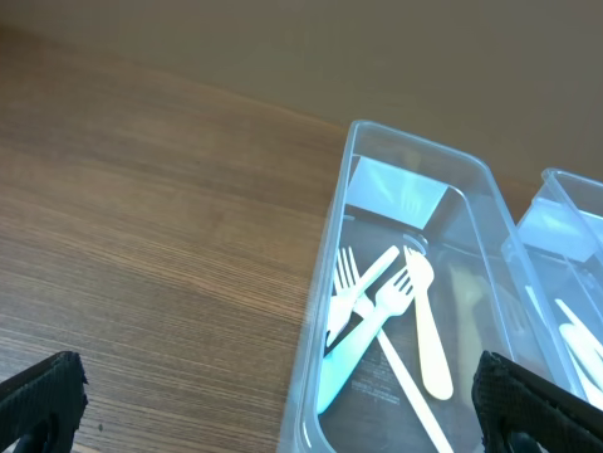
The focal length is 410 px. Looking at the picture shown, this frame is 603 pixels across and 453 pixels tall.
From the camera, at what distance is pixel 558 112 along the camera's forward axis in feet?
1.88

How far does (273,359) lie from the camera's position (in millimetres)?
277

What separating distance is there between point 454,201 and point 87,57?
20.63 inches

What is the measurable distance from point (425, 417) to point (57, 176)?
358mm

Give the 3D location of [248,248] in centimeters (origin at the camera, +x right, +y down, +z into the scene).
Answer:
(-4.7, 1.9, 35.4)

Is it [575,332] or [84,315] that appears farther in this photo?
[575,332]

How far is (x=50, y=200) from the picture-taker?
0.33 m

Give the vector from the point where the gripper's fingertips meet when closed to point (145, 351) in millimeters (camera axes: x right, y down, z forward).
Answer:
(-94, 46, 159)

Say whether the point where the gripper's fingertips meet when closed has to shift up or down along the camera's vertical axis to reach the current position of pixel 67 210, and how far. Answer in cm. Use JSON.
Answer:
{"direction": "up", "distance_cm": 4.7}

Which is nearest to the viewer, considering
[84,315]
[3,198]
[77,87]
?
[84,315]

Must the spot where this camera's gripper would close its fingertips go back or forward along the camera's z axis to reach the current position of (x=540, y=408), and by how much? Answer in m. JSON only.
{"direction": "back", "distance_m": 0.021}

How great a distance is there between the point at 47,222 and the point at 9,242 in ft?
0.10

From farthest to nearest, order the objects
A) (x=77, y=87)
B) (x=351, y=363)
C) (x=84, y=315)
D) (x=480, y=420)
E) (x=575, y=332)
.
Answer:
(x=77, y=87), (x=575, y=332), (x=351, y=363), (x=84, y=315), (x=480, y=420)

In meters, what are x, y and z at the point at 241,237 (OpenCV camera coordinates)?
(-0.054, 0.010, 0.363)

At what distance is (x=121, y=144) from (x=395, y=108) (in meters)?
0.38

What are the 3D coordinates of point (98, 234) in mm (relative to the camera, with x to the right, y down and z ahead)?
(-163, 7, 317)

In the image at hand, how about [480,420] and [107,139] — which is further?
[107,139]

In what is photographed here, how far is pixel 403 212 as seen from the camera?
0.43m

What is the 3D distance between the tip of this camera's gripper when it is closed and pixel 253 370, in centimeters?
18.3

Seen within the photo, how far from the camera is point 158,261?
31.5 centimetres

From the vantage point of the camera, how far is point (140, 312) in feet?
0.90

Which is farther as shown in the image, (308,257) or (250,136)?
(250,136)

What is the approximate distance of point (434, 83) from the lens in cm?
56.6

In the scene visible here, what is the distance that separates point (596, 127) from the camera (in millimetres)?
579

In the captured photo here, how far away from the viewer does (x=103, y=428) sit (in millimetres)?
214

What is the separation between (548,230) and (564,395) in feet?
1.39

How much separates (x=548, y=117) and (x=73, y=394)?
2.147ft
